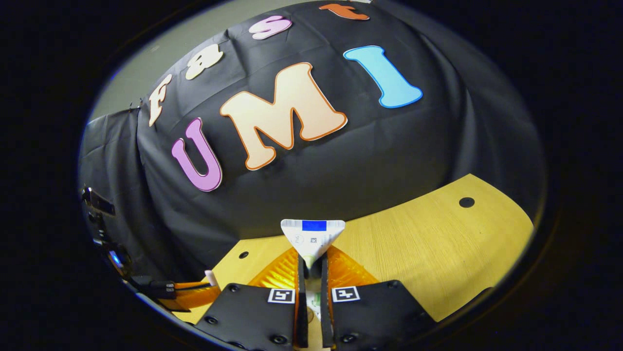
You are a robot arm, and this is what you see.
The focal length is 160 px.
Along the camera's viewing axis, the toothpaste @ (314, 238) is 0.114 meters out.
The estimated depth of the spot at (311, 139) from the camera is 0.475 meters.
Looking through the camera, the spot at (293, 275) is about 0.085 meters away.
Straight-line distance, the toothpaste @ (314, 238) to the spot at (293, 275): 0.038 meters.
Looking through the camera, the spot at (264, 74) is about 0.420 meters away.
